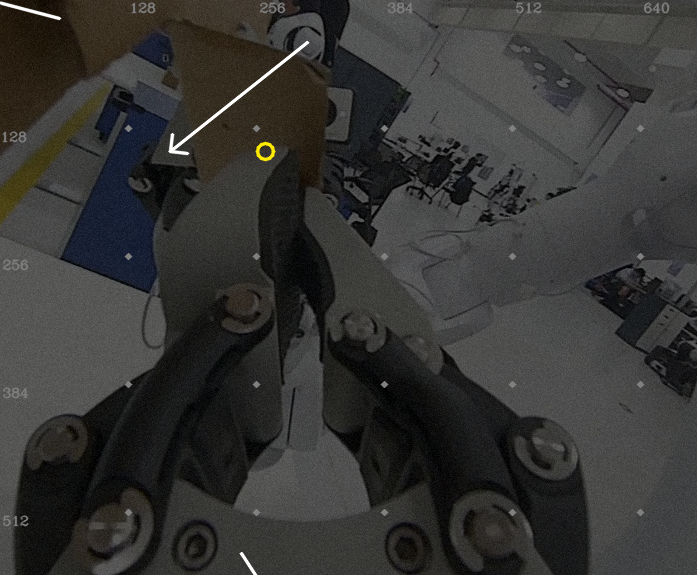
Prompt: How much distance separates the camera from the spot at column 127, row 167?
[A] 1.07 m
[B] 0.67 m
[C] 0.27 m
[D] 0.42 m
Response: A

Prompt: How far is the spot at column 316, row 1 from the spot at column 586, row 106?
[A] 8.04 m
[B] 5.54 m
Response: B

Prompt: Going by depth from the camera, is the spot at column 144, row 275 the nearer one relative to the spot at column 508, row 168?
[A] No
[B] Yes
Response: B

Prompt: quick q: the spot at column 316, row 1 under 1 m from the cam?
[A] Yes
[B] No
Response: B

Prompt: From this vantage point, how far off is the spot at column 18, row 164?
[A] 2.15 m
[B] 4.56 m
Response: A

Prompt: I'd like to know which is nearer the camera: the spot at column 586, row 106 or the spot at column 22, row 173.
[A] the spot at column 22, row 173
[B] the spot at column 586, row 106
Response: A

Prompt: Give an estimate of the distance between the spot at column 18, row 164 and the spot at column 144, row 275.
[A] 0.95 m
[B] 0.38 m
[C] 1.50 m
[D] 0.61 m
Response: C

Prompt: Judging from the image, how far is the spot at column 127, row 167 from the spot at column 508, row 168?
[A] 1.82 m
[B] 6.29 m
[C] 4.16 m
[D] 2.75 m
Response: B

